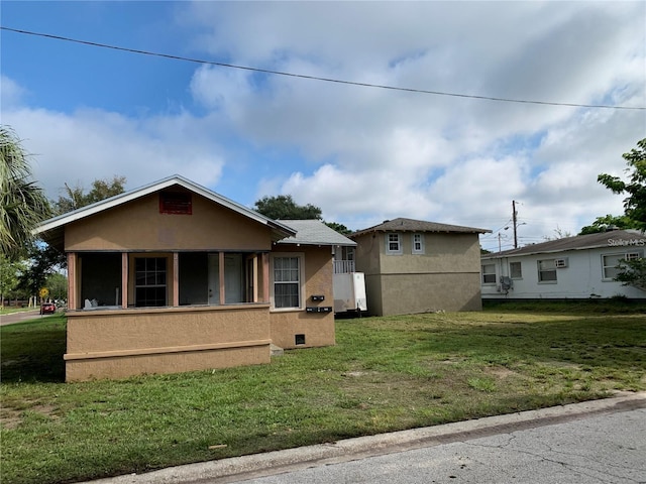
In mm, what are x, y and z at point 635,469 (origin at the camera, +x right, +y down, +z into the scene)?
(2813, 2049, 4223)

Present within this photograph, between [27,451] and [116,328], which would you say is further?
[116,328]

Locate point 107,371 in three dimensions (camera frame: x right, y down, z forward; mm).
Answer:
(-4175, 2513, 9086)

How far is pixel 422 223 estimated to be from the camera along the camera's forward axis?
25.6 m

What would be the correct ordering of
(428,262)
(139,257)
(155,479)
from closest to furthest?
(155,479)
(139,257)
(428,262)

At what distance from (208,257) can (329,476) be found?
27.6 ft

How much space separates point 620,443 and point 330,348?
25.3ft

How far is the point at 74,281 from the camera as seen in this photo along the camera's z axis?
30.1 feet

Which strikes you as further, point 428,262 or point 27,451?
point 428,262

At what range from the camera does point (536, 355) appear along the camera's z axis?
1020cm

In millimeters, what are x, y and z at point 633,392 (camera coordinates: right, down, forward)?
(4656, 2264, 7035)

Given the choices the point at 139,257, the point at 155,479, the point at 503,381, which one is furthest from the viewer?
the point at 139,257

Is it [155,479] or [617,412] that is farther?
[617,412]

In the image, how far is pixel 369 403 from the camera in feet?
21.8

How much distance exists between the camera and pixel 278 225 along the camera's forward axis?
10.4 m

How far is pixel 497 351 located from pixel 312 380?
4852 mm

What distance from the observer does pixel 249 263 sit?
12.2m

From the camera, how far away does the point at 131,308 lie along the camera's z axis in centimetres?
951

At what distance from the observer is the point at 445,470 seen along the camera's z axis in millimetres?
4375

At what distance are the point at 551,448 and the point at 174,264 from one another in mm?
7576

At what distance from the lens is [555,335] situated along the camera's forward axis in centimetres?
1336

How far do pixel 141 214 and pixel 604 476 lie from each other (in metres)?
8.84

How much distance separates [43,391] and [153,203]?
4.05 metres
